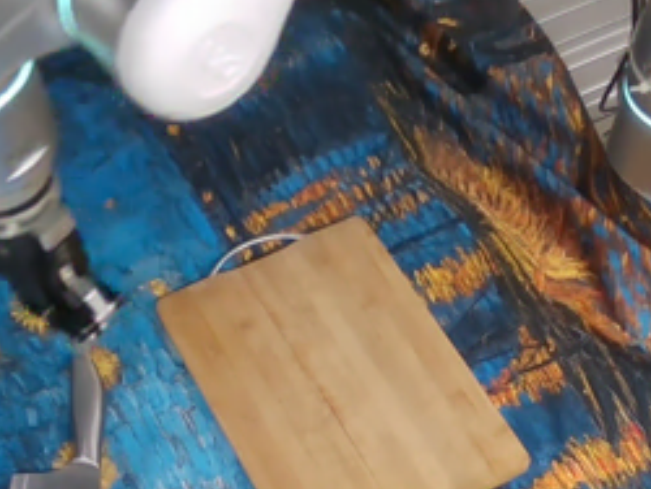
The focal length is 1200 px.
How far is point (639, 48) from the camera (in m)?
1.080
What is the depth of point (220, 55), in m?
0.669
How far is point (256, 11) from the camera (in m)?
0.664
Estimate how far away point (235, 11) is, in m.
0.654
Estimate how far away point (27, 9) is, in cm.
68.2
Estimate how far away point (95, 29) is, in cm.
66.7
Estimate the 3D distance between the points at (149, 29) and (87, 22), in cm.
5.3
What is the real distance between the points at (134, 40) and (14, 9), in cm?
8.7
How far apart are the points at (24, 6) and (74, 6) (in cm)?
3.0
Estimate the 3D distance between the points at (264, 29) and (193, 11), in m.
0.051
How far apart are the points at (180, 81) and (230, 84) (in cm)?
3.6
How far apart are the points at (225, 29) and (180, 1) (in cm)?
3.1
